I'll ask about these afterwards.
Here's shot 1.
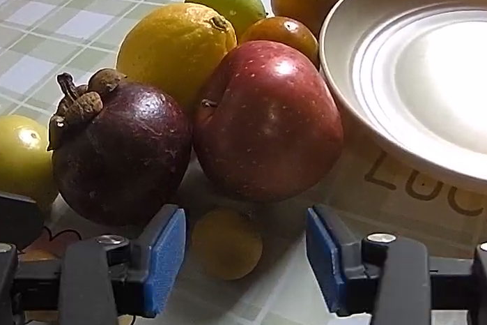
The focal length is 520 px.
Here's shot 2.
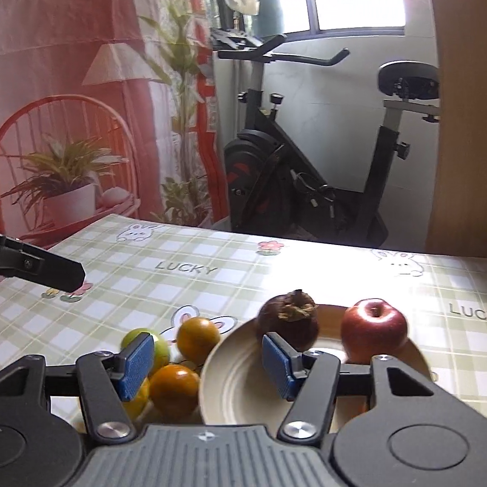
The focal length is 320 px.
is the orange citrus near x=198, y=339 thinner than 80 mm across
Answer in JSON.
{"value": true}

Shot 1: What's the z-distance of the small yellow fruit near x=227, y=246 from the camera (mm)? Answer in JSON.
{"value_mm": 185}

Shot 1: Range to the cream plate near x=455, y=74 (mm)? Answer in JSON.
{"value_mm": 260}

